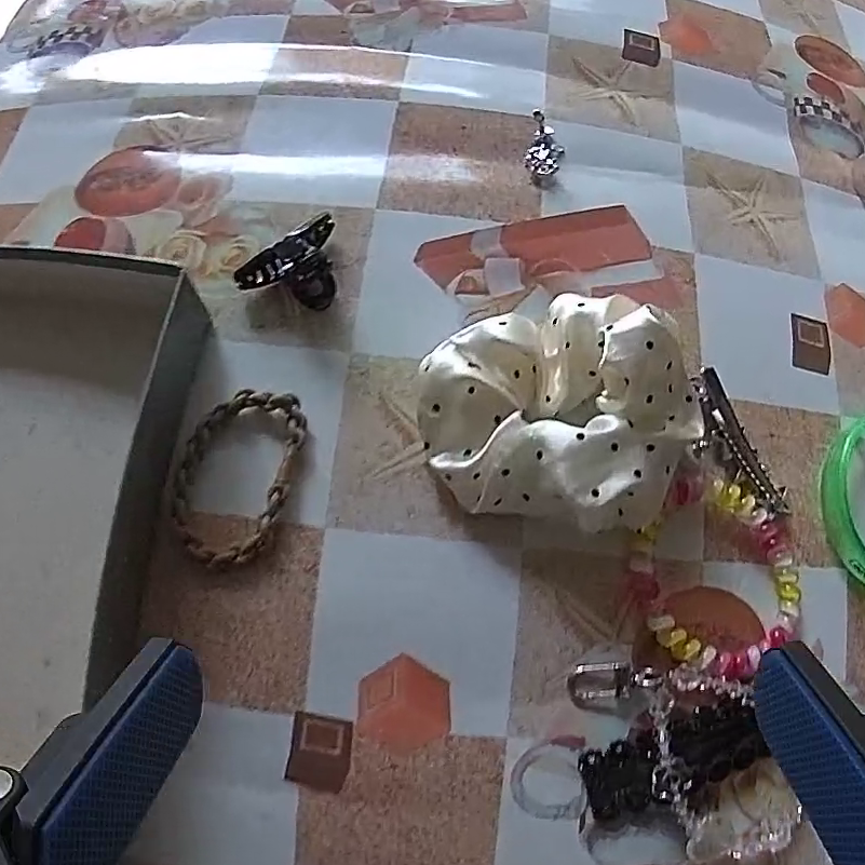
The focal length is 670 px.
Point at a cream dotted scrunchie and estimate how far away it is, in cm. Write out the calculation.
Position in the image: (573, 414)
Edge pixels: (428, 459), (689, 386)
Apparent size = √((689 − 428)² + (459 − 386)²) = 271 px
Actual size ≈ 8.8 cm
Depth = focal length × actual size ÷ apparent size = 670 × 8.8 ÷ 271 = 21.8 cm
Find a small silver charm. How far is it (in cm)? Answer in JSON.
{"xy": [543, 156], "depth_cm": 26.6}
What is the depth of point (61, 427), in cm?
21.4
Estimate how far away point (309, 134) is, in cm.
26.3
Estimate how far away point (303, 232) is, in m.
0.231
